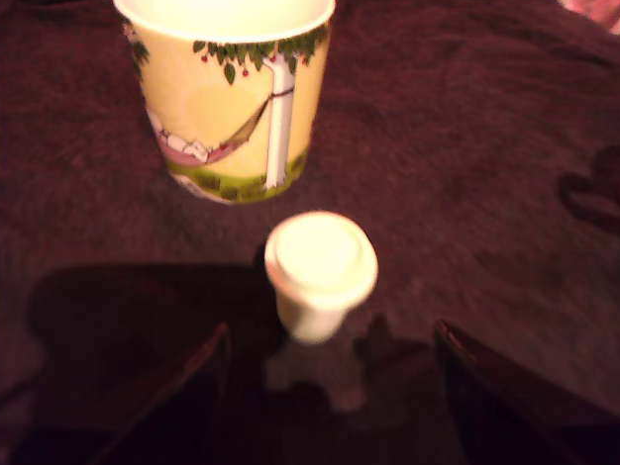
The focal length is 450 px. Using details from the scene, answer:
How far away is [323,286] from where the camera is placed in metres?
0.13

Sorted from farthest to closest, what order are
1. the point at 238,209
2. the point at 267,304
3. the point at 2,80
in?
1. the point at 2,80
2. the point at 238,209
3. the point at 267,304

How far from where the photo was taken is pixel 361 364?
161mm

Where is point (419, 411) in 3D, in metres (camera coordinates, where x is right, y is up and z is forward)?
(0.037, -0.061, 0.152)

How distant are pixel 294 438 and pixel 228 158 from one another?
0.11m

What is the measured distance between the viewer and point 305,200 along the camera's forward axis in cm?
21.1

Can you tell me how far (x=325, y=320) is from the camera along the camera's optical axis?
0.15 metres

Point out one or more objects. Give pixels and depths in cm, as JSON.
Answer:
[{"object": "cream capsule", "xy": [320, 274], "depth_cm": 13.6}, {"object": "yellow mug", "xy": [230, 95], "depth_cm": 16.2}, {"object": "dark-covered worktop", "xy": [506, 144], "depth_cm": 25.0}]

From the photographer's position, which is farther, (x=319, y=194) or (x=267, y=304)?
(x=319, y=194)

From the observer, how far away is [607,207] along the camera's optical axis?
0.740 feet

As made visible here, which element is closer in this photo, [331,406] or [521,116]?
[331,406]

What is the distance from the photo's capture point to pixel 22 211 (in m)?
0.19

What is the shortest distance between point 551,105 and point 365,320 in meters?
0.20

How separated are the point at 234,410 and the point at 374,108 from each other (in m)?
0.18

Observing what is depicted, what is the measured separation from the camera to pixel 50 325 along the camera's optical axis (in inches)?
6.28

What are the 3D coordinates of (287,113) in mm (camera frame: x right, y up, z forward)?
(-9, 48, 178)

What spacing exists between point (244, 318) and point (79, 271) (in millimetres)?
67

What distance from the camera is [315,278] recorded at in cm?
13.5
